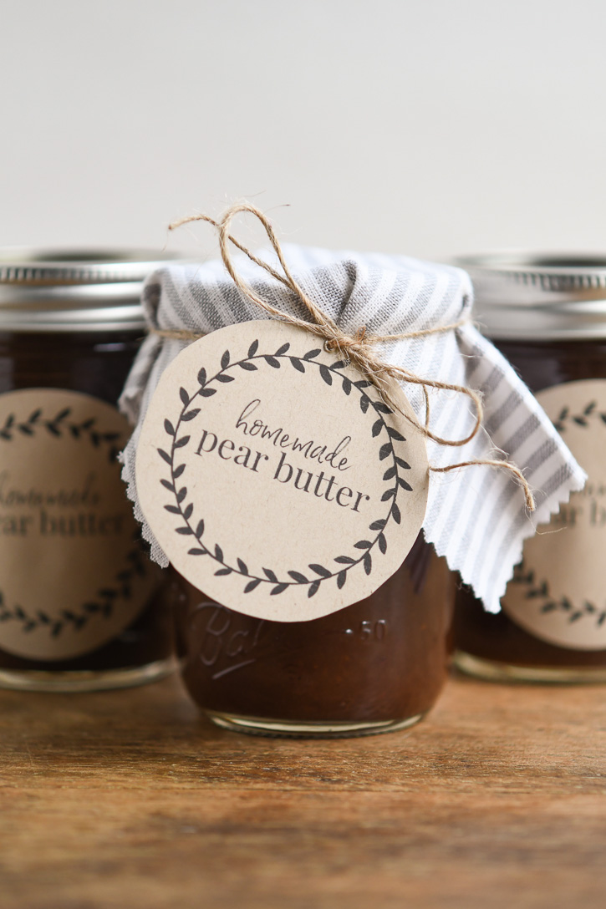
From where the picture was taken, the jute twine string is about 30.8 centimeters away.
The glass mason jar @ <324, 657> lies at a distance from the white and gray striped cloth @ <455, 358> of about 7.9 centimeters.
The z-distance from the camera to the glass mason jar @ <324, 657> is 32.5 centimeters.
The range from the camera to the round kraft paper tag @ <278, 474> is 31.1 centimeters.
